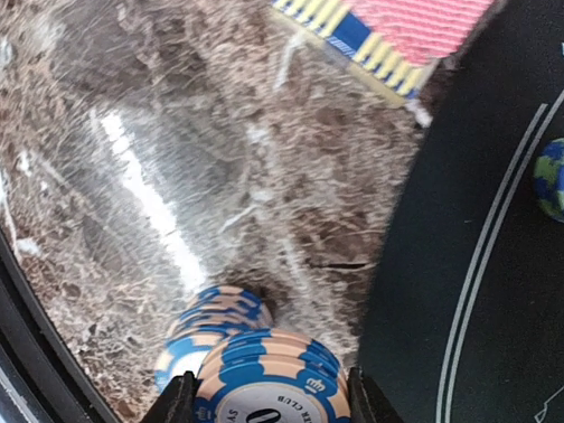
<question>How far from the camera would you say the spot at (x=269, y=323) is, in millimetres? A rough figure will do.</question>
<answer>158 mm</answer>
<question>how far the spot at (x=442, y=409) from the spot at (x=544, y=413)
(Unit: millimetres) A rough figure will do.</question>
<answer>75 mm</answer>
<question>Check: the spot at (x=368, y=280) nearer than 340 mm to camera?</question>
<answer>yes</answer>
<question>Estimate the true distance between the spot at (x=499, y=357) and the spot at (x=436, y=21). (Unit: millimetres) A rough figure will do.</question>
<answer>158 mm</answer>
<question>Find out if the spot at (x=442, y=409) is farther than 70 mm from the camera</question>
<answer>yes</answer>
